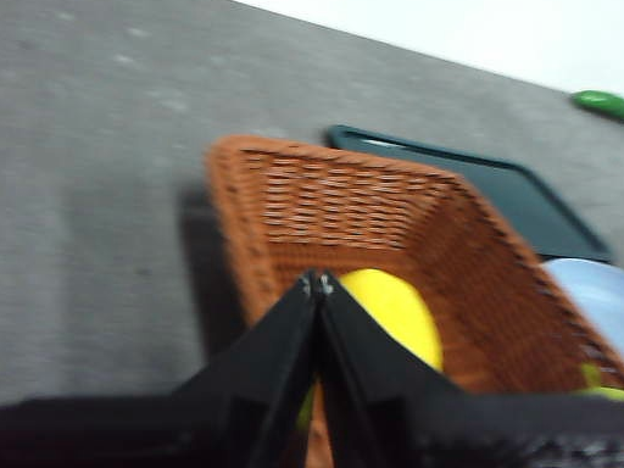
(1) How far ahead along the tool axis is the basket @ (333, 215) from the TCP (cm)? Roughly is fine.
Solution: 21
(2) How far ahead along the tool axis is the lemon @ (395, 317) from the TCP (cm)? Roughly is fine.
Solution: 8
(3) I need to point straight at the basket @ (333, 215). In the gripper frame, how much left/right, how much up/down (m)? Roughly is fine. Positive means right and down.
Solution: 0.01, 0.07
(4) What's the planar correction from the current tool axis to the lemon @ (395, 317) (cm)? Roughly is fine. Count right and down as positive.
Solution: 3, 7
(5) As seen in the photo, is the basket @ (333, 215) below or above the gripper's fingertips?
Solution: above
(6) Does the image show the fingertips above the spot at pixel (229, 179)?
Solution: no
